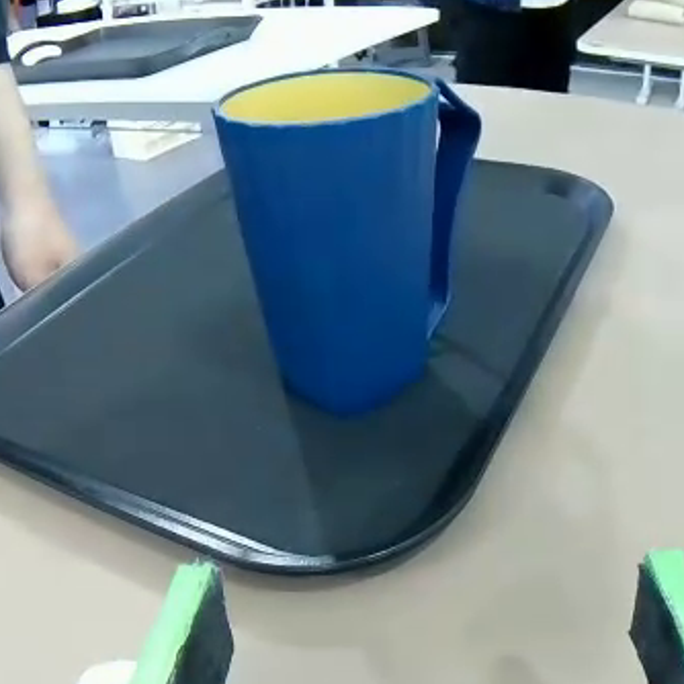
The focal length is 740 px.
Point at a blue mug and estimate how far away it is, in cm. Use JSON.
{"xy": [347, 185], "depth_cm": 23.0}
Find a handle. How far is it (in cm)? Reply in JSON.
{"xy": [461, 123], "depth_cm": 28.6}
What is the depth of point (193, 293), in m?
0.37
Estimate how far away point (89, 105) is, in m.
0.83
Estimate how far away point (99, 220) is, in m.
2.57
